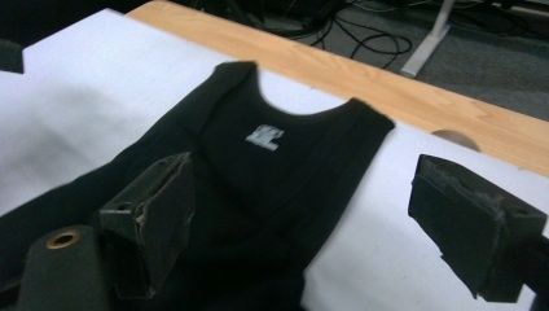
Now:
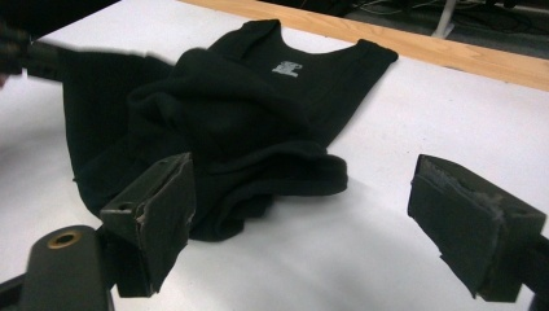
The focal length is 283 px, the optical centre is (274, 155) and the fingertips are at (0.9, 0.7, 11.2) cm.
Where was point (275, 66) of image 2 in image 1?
[250, 133]
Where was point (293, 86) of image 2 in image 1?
[270, 164]
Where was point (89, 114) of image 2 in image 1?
out of view
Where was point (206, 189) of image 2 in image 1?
out of view
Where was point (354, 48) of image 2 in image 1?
[344, 110]
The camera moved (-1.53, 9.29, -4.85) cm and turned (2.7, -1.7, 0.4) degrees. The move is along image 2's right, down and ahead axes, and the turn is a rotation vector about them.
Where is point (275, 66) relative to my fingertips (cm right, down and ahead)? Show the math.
Match in image 1: (250, 133)
Lens distortion: small
Without the rotation = (250, 133) rotated by (-2.7, 1.7, -0.4) degrees = (258, 147)
Shift in y = 147 − 66 = 81 px
Pixels from centre = 147 − 155 = -8 px
Depth = (focal length × move down − pixels from centre × move ahead) ÷ shift = (283 × 9.29 − (-8) × (-4.85)) ÷ 81 = (2629.07 − 38.8) ÷ 81 = 2590.27 ÷ 81 = 32.0 cm
Right of the camera = (x − centre x) × depth ÷ focal length = (275 − 274) × 32.0 ÷ 283 = 0.1 cm
Down from the camera = (y − centre y) × depth ÷ focal length = (66 − 155) × 32.0 ÷ 283 = -10.1 cm
Offset = (right, down, depth) − fingertips = (0.1, -10.1, 32.0) − (0.9, 0.7, 11.2) = (-0.8, -10.8, 20.8) cm
If I closed now, would that point be between the fingertips? no
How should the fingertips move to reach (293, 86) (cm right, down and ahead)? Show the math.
Match in image 1: (270, 164)
Lens distortion: small
Without the rotation = (270, 164) rotated by (-2.7, 1.7, -0.4) degrees = (279, 177)
Shift in y = 177 − 86 = 91 px
Pixels from centre = 177 − 155 = 22 px
Depth = (focal length × move down − pixels from centre × move ahead) ÷ shift = (283 × 9.29 − 22 × (-4.85)) ÷ 91 = (2629.07 − (-106.7)) ÷ 91 = 2735.77 ÷ 91 = 30.1 cm
Right of the camera = (x − centre x) × depth ÷ focal length = (293 − 274) × 30.1 ÷ 283 = 2.0 cm
Down from the camera = (y − centre y) × depth ÷ focal length = (86 − 155) × 30.1 ÷ 283 = -7.3 cm
Offset = (right, down, depth) − fingertips = (2.0, -7.3, 30.1) − (0.9, 0.7, 11.2) = (1.1, -8.0, 18.9) cm
If I closed now, would that point be between the fingertips? no
